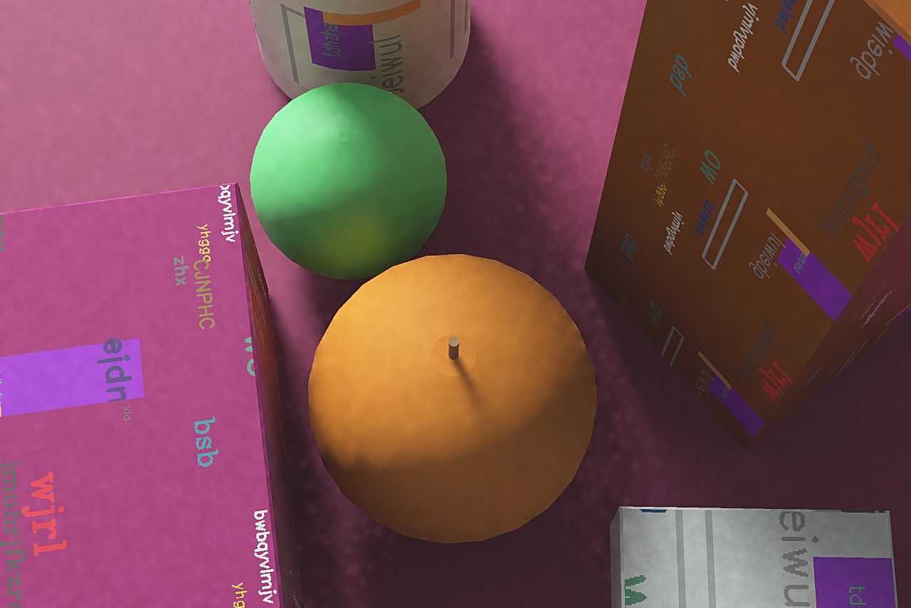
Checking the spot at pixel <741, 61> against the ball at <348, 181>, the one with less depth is the spot at pixel <741, 61>.
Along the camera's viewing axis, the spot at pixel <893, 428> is 0.45 m out.
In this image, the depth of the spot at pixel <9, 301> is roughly 0.38 m.
